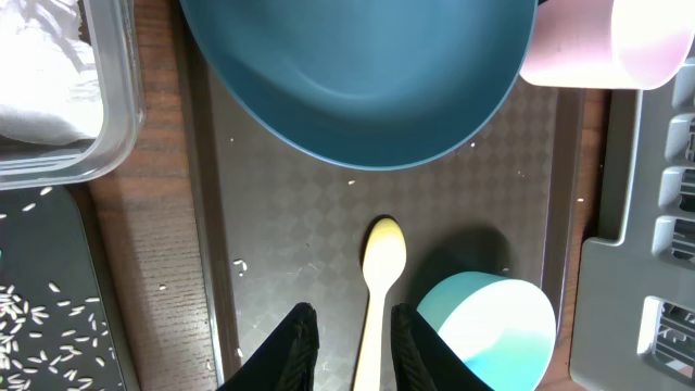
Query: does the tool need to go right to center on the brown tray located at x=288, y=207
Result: No
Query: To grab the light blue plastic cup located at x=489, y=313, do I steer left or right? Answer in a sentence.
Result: The side of the gripper that the light blue plastic cup located at x=489, y=313 is on is the right.
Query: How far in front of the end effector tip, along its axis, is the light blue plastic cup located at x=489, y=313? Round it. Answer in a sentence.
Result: Projected onto the approach axis, the distance from the fingertips to the light blue plastic cup located at x=489, y=313 comes to 16 centimeters.
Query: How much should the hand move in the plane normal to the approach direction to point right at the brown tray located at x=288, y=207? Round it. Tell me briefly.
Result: The gripper should go 4 centimeters left and 4 centimeters down.
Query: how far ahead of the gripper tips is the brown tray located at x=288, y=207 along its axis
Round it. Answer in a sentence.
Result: The gripper's remaining advance to be level with the brown tray located at x=288, y=207 is 13 centimeters.
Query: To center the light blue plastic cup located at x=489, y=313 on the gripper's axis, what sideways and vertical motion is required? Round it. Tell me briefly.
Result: Go 12 centimeters right and 15 centimeters down.
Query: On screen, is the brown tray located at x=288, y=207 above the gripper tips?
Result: Yes.
